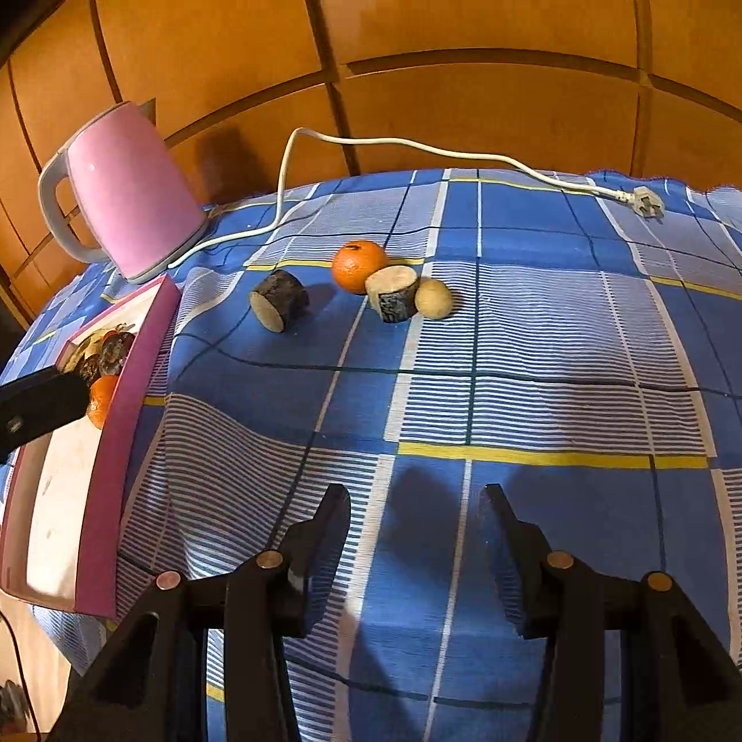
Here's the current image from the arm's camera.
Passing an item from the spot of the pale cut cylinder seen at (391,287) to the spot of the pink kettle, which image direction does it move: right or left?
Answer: left
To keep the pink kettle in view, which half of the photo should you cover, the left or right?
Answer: right
